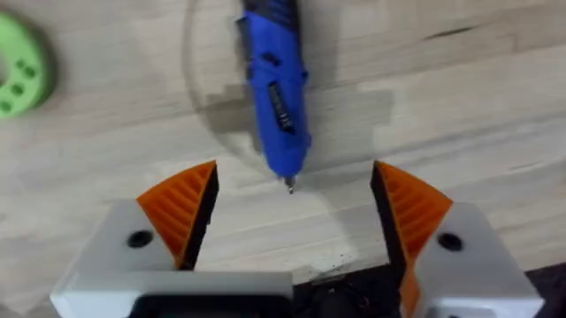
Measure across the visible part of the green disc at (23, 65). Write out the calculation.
True size: about 7.1 cm
Opposite edges: (23, 26), (23, 111)
Size in the image = 111 - 26 = 85 px
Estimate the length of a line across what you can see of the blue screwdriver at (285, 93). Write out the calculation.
True size: about 4.4 cm
Opposite edges: (254, 98), (303, 91)
Size in the image = sqrt((303 - 254)^2 + (98 - 91)^2) = 49 px
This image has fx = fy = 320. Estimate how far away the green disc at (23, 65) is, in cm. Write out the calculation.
Distance from the camera = focal length * true size / size in the image = 320 * 7.1 / 85 = 26.7 cm
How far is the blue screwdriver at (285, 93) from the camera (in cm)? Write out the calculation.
Distance from the camera = focal length * true size / size in the image = 320 * 4.4 / 49 = 28.7 cm
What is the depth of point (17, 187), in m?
0.33
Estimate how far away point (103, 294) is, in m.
0.12
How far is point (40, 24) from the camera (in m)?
0.28
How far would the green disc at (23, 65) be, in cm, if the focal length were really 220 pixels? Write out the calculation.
Distance from the camera = focal length * true size / size in the image = 220 * 7.1 / 85 = 18.4 cm
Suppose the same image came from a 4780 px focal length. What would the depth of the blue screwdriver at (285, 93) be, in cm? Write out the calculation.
Distance from the camera = focal length * true size / size in the image = 4780 * 4.4 / 49 = 429.2 cm
